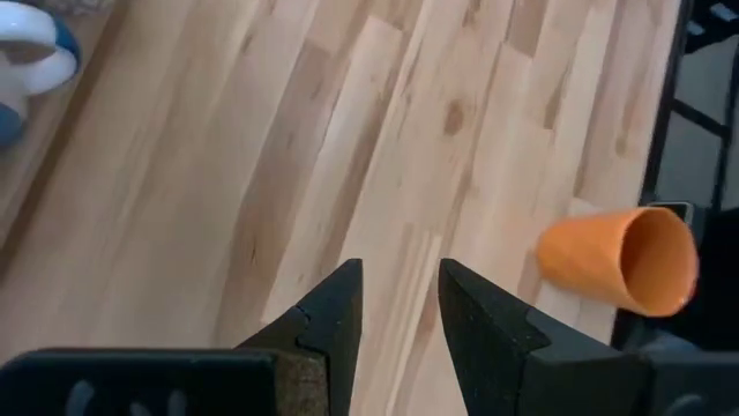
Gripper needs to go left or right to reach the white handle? left
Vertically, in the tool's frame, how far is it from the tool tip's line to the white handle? up 0.075 m
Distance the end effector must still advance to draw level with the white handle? about 0.075 m
